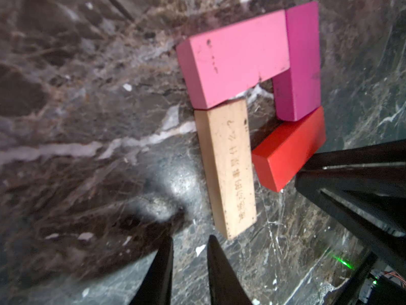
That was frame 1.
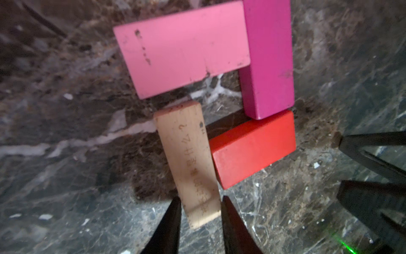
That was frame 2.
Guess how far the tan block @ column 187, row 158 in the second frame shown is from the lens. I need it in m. Somewhere near 0.08 meters.
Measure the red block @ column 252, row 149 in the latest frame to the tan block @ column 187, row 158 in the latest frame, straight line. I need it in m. About 0.04 meters.
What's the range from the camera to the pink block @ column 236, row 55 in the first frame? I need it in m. Close to 0.08 meters.
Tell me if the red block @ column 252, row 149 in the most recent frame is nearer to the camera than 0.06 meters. no
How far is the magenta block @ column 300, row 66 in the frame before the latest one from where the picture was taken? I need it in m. I'd say 0.11 meters.
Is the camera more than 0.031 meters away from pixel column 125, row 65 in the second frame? yes
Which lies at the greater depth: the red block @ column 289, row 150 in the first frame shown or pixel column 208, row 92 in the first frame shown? It would be the red block @ column 289, row 150 in the first frame shown.
